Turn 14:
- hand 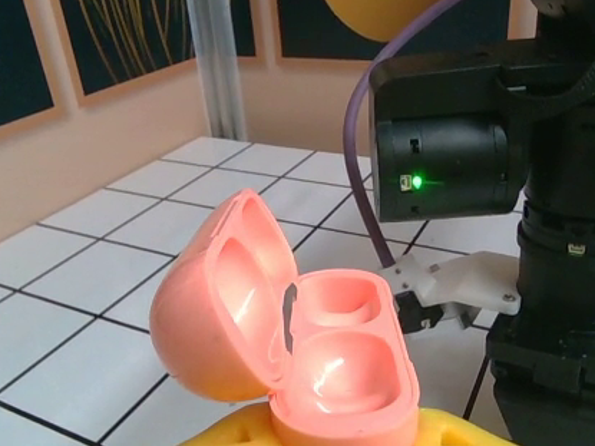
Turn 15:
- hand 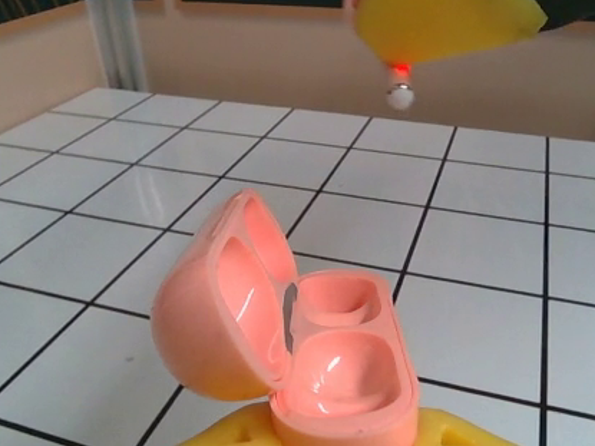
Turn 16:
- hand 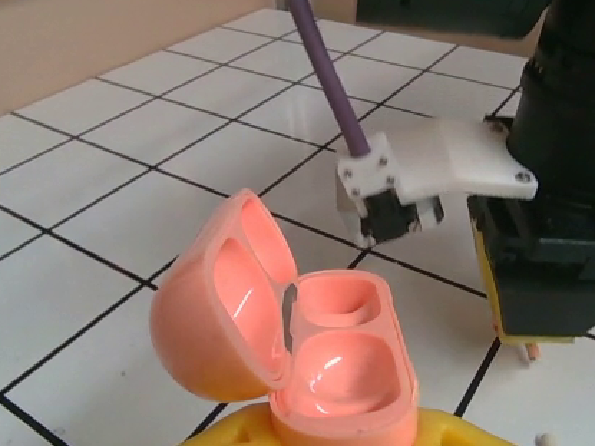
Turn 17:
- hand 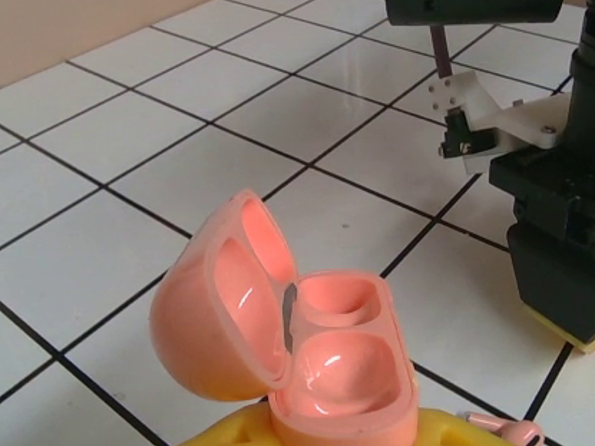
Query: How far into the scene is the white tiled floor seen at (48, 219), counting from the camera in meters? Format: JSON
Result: {"value_m": 0.371}
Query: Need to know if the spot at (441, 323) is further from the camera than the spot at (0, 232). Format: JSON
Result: {"value": false}
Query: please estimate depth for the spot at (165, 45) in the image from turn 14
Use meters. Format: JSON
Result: {"value_m": 0.777}
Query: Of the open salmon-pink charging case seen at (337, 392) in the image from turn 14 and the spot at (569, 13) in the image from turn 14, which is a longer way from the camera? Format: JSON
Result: {"value": "spot at (569, 13) in the image from turn 14"}
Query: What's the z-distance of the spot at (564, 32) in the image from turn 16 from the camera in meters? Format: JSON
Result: {"value_m": 0.192}
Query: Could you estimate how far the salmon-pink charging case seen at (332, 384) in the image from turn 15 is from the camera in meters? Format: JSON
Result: {"value_m": 0.087}
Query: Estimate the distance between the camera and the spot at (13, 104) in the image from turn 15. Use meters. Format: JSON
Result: {"value_m": 0.689}
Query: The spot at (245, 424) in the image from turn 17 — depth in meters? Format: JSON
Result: {"value_m": 0.080}
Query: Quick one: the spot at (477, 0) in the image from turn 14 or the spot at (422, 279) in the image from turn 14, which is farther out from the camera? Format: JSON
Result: {"value": "spot at (477, 0) in the image from turn 14"}
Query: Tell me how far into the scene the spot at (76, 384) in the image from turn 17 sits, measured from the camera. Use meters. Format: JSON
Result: {"value_m": 0.273}
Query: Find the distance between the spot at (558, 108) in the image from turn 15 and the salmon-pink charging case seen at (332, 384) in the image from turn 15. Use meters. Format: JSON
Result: {"value_m": 0.661}
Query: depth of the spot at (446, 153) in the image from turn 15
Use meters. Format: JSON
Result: {"value_m": 0.583}
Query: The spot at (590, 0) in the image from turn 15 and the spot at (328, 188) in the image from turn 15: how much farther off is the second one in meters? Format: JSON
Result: {"value_m": 0.423}
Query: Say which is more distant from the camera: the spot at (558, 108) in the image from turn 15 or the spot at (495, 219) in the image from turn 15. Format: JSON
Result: {"value": "spot at (558, 108) in the image from turn 15"}
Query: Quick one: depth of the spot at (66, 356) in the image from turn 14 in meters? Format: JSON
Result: {"value_m": 0.429}
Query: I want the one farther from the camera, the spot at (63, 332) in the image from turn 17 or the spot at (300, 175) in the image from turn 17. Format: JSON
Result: {"value": "spot at (300, 175) in the image from turn 17"}
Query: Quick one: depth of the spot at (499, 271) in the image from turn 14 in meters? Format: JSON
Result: {"value_m": 0.298}
